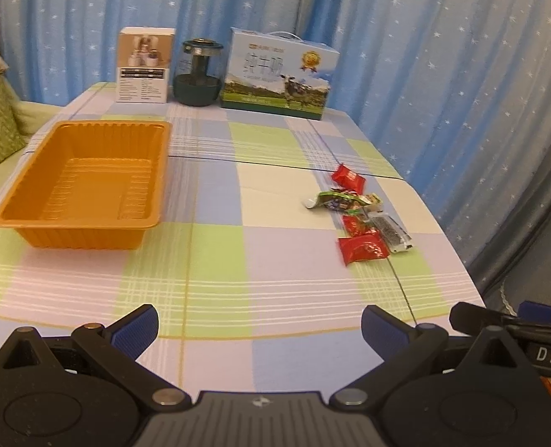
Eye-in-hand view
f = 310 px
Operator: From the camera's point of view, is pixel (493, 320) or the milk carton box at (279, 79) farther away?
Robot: the milk carton box at (279, 79)
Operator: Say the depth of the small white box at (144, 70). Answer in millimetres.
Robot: roughly 643 millimetres
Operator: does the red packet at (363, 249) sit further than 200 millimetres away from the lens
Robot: yes
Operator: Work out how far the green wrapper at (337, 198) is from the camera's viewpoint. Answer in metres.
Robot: roughly 0.506 metres
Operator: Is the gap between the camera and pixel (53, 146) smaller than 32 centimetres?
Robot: no
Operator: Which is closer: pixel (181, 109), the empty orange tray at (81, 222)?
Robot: the empty orange tray at (81, 222)
